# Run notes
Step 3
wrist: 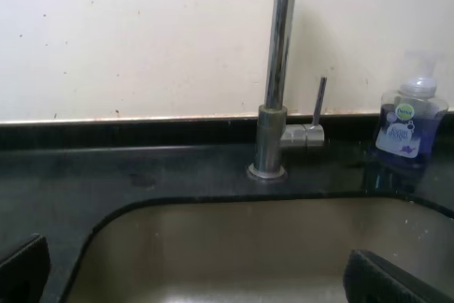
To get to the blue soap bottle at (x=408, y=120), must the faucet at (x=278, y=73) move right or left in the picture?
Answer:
right
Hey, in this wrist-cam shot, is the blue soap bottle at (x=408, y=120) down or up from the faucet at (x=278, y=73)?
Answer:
down
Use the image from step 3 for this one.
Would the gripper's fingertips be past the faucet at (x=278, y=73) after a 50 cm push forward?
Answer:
yes
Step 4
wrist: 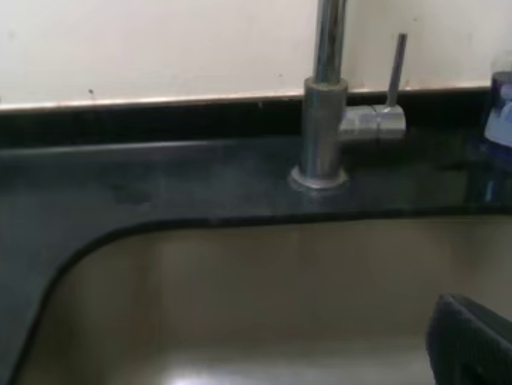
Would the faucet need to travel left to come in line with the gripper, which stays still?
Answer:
yes
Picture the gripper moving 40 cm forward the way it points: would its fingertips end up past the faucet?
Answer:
yes
